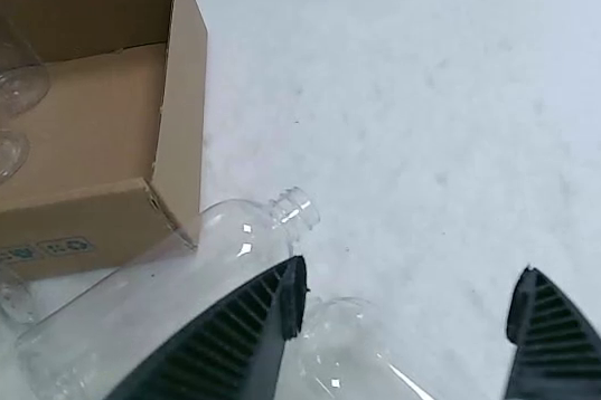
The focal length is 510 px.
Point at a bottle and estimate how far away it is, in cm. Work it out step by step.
Location: (76, 355)
Edges: (33, 388), (303, 193)
Apparent size = sqrt((303 - 33)**2 + (388 - 193)**2) = 333 px
True size ~ 13.5 cm
Depth = focal length * true size / apparent size = 510 * 13.5 / 333 = 20.7 cm
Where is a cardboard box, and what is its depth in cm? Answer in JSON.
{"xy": [96, 161], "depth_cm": 25.9}
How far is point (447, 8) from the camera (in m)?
0.288
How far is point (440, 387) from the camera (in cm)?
18.2
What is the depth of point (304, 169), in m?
0.240
